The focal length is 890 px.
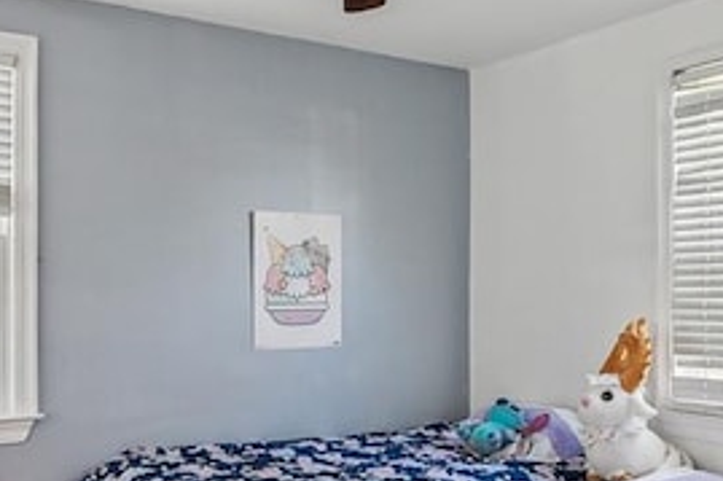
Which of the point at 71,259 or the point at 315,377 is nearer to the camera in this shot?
the point at 71,259

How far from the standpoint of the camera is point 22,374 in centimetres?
329

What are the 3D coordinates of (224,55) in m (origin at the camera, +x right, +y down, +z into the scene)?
(-0.60, -0.80, 3.92)

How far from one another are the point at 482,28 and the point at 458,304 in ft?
4.57

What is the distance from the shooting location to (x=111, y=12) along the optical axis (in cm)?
363

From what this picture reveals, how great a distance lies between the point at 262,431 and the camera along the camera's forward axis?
389 cm

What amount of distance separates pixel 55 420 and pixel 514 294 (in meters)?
2.23

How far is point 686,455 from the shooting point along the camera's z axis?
3549 millimetres

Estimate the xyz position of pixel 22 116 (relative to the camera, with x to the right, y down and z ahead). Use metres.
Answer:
(-1.30, -0.47, 3.40)

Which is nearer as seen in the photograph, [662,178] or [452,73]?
[662,178]

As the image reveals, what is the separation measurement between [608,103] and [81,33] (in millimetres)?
2234

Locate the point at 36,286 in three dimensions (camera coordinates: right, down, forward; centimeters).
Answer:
(-125, 18, 334)

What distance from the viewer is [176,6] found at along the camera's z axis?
12.0ft

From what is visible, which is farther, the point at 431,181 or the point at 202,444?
the point at 431,181

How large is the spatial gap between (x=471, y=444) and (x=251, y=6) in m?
2.02

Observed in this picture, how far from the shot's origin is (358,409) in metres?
4.21

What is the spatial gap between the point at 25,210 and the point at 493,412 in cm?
211

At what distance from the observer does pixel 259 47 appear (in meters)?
4.03

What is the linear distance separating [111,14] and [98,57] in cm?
19

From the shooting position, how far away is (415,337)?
4.43 meters

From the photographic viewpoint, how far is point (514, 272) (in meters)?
4.37
